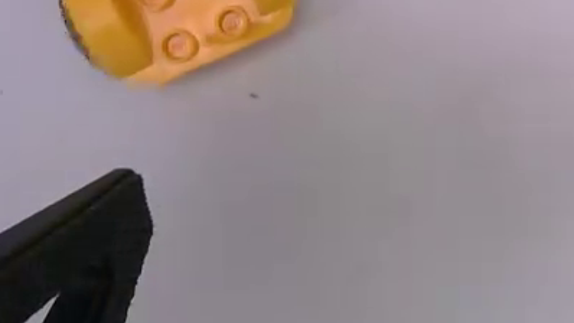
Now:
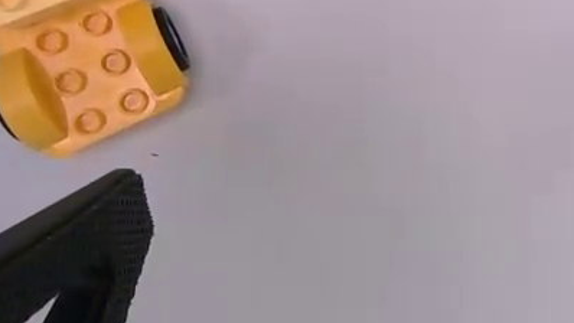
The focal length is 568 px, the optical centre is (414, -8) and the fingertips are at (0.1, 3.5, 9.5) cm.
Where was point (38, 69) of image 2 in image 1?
out of view
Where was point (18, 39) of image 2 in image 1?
out of view
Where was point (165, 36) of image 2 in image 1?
out of view
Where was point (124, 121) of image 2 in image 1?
[220, 48]
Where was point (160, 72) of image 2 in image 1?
out of view
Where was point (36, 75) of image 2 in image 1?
out of view
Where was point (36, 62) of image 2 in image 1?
out of view
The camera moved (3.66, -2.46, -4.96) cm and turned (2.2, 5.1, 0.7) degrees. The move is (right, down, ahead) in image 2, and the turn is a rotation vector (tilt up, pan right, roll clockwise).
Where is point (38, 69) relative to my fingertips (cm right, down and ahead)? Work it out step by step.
Same point in image 1: out of view, so can't triangulate
Depth by eye ≈ 19.6 cm
Right of the camera ≈ -13.2 cm
Down from the camera ≈ 2.7 cm
Offset = (right, down, depth) - fingertips = (-13.2, 2.7, 19.6) - (0.1, 3.5, 9.5) = (-13.3, -0.8, 10.1) cm
Between the fingers? no
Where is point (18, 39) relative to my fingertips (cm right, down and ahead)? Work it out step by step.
Same point in image 1: out of view, so can't triangulate
Depth by eye ≈ 19.7 cm
Right of the camera ≈ -13.9 cm
Down from the camera ≈ 1.7 cm
Offset = (right, down, depth) - fingertips = (-13.9, 1.7, 19.7) - (0.1, 3.5, 9.5) = (-14.0, -1.8, 10.2) cm
Between the fingers? no
